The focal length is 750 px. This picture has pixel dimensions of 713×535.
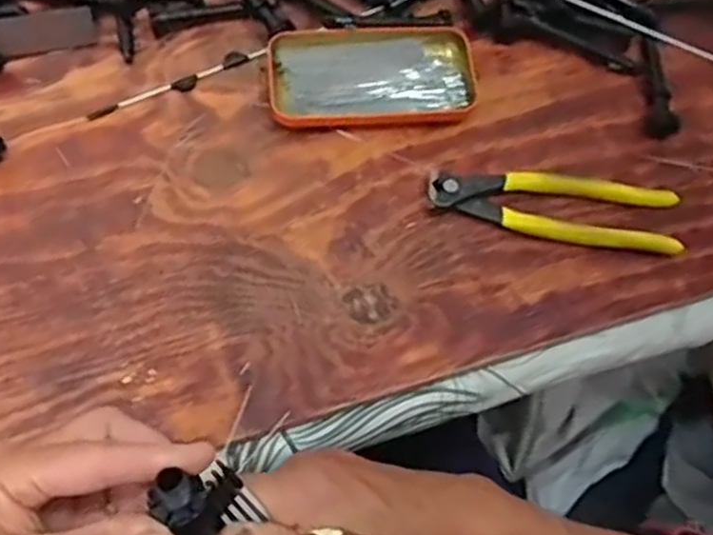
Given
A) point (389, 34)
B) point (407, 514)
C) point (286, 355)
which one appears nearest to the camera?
point (407, 514)

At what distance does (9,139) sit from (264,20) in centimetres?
19.9

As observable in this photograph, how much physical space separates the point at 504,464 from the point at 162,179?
2.173 feet

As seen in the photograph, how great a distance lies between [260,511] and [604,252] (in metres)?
0.29

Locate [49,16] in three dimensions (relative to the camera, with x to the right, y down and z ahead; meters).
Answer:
(-0.229, -0.188, 0.553)

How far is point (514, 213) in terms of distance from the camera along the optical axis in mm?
503

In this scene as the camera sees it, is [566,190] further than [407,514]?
Yes

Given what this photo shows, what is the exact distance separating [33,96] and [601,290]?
41.5cm

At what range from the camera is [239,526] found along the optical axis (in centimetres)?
33.0

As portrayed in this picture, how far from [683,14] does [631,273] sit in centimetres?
26.6

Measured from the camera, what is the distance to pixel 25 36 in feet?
1.78

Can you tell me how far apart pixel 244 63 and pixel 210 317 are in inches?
7.96

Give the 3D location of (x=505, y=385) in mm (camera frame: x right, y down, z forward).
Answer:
(95, 76, 482)

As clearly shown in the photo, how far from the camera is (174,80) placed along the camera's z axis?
54.5 cm

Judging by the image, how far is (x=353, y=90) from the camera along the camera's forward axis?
0.54 meters

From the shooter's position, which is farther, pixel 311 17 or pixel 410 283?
pixel 311 17

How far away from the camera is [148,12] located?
551 millimetres

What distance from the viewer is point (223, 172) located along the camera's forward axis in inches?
19.81

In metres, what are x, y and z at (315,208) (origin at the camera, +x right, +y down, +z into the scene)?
(-0.027, -0.040, 0.496)

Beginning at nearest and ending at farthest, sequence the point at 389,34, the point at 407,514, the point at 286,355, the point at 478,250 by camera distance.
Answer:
the point at 407,514
the point at 286,355
the point at 478,250
the point at 389,34

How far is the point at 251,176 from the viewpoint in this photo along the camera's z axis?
0.51 m

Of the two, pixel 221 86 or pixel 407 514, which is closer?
pixel 407 514

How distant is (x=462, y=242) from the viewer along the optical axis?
50.0cm
